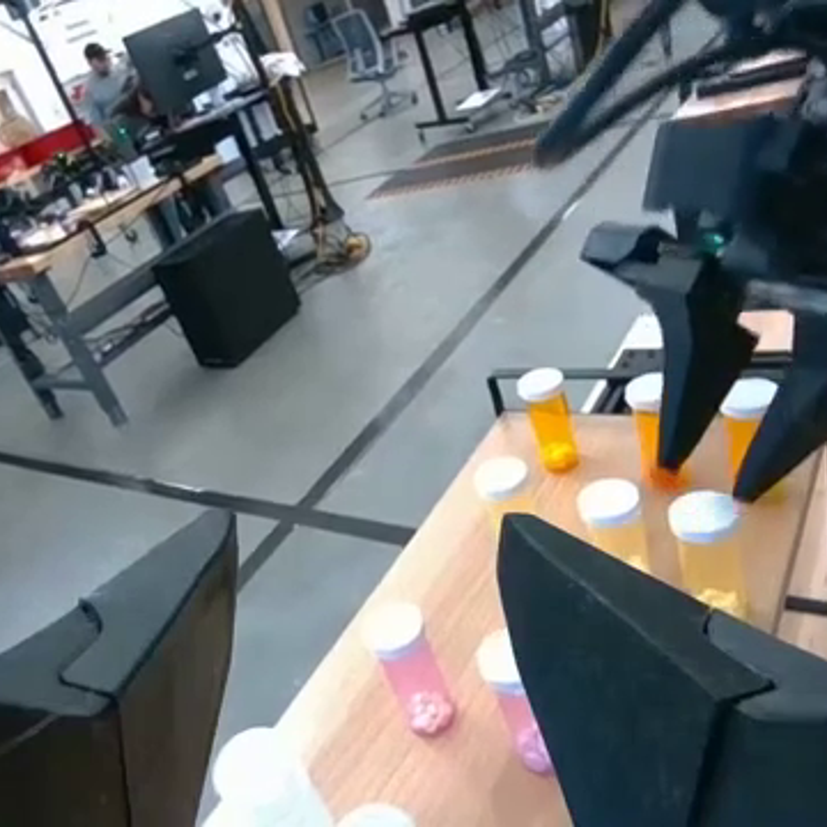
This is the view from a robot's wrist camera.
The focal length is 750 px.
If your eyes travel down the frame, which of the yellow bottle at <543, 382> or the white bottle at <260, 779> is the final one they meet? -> the white bottle
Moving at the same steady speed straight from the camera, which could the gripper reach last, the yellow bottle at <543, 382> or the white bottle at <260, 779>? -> the yellow bottle
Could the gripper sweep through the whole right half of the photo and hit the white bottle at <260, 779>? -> no
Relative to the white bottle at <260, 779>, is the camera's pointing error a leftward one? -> no
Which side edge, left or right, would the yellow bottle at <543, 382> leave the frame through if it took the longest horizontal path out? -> left
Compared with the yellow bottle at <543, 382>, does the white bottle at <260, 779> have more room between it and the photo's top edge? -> yes
